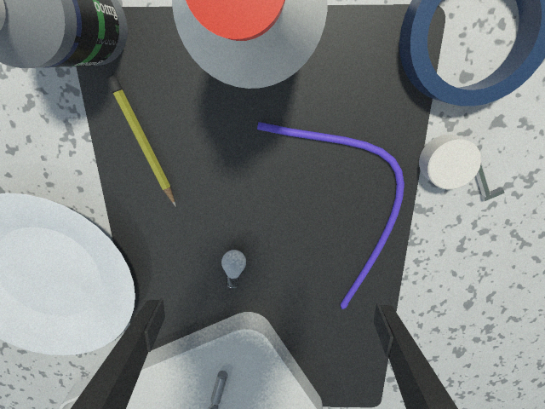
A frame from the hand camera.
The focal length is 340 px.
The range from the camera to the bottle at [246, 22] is 4.0 in.
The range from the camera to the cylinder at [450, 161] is 10.9 in.
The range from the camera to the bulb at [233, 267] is 12.5 in.
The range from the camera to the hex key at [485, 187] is 11.9 in.
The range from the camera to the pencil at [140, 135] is 11.3 in.
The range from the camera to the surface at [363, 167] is 11.9 in.
